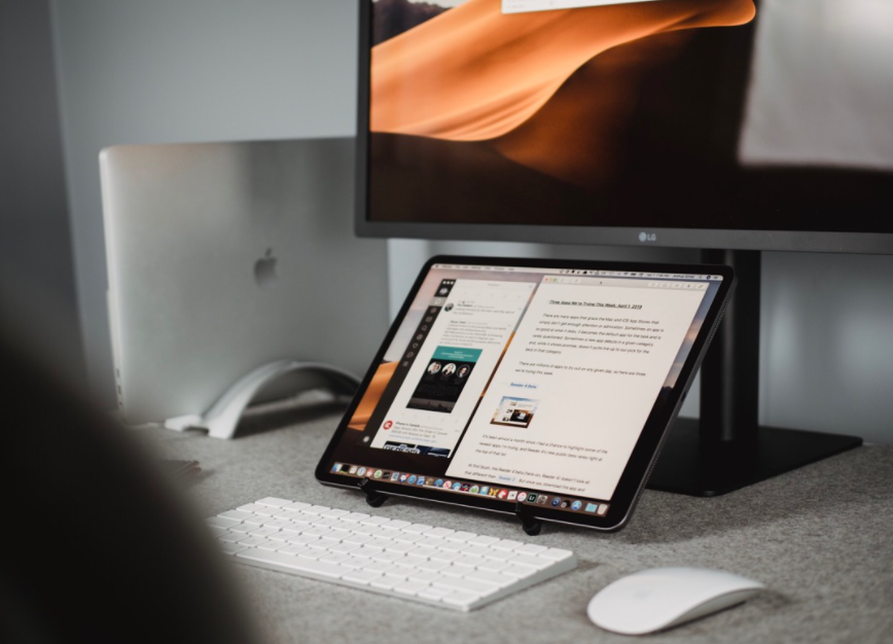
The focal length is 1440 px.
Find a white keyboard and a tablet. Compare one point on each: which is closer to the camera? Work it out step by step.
White keyboard: pixel (384, 552), depth ≈ 94.0 cm
Tablet: pixel (529, 386), depth ≈ 106.5 cm
Compare the depths: 94.0 < 106.5
Answer: white keyboard
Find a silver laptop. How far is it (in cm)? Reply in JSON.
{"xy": [234, 266], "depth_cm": 132.5}
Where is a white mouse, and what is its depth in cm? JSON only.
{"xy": [667, 599], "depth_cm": 83.6}
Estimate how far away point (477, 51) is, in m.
1.189
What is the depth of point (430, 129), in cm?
121.9
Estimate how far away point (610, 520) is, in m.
0.968
